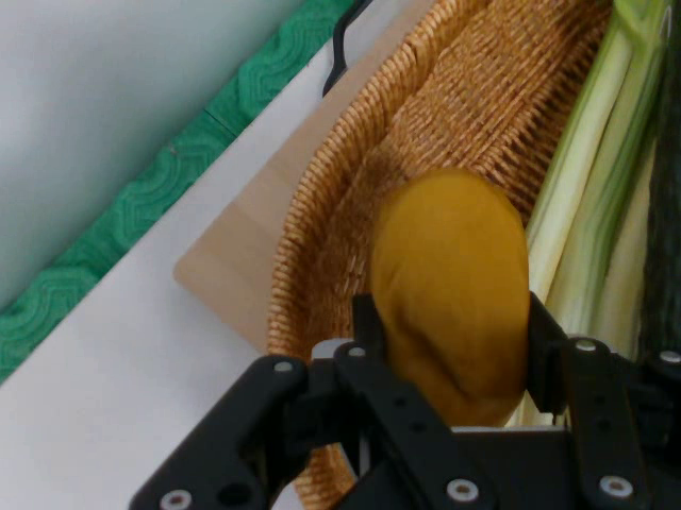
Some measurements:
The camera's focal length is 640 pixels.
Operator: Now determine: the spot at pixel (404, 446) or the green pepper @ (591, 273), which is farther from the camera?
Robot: Green pepper not found
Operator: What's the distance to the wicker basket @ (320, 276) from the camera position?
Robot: About 26.0cm
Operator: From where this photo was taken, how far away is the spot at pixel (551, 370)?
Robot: About 15.3cm
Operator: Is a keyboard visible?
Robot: No
